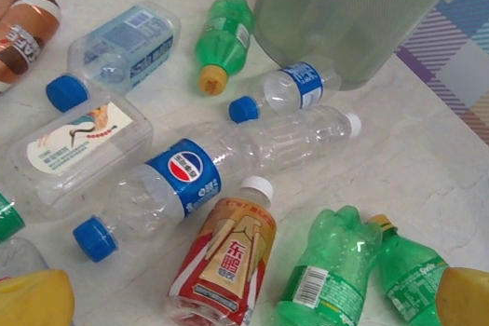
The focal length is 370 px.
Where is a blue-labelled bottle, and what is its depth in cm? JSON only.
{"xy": [112, 58], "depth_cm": 33.6}
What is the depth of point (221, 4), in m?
0.46
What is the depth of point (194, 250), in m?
0.26
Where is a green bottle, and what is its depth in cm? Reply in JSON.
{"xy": [319, 308], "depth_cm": 25.7}
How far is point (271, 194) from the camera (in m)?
0.32
